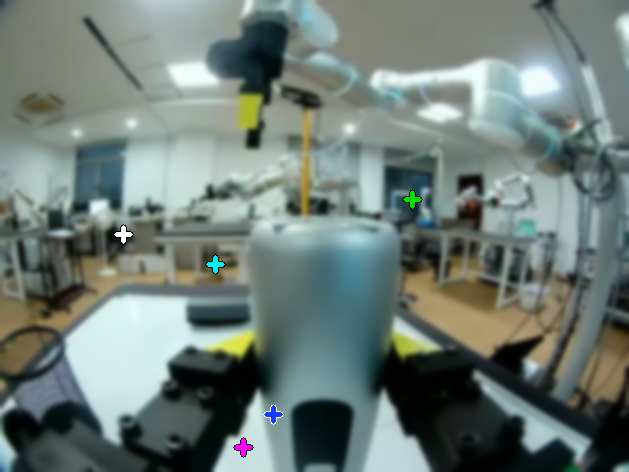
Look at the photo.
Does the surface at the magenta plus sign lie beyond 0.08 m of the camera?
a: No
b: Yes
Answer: b
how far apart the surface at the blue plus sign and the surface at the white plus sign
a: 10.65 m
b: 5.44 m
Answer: b
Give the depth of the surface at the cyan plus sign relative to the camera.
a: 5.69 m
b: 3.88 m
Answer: b
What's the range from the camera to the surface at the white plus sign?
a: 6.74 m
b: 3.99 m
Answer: b
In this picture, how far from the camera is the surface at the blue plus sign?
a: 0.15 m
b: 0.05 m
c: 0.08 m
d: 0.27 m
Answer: c
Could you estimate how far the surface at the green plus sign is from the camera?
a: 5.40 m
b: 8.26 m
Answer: a
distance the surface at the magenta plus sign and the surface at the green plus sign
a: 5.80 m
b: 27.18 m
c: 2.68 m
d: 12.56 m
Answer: a
